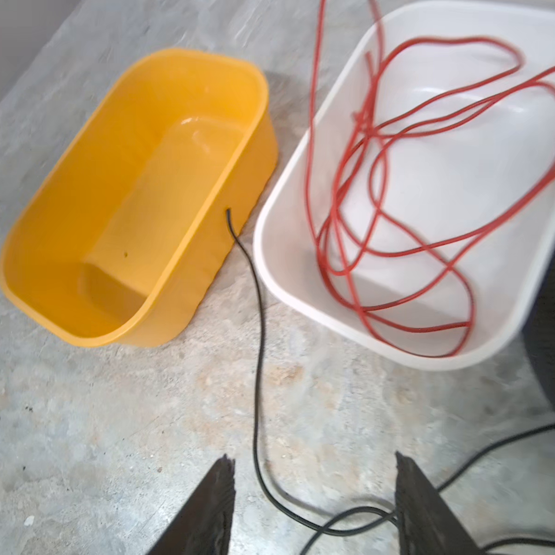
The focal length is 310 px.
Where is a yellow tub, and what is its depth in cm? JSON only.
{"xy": [117, 247], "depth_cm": 31.0}
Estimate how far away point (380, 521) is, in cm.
19.9
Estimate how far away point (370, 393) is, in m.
0.223
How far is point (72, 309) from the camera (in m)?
0.269
